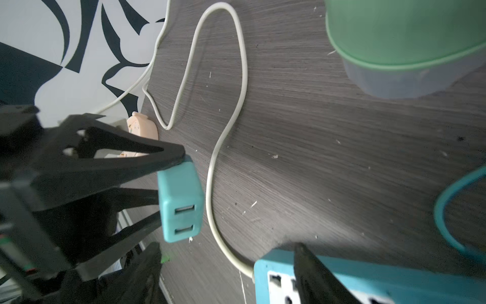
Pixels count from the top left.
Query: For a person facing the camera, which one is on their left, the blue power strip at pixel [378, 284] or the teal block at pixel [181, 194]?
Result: The blue power strip
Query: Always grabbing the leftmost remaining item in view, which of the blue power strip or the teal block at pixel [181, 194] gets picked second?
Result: The blue power strip
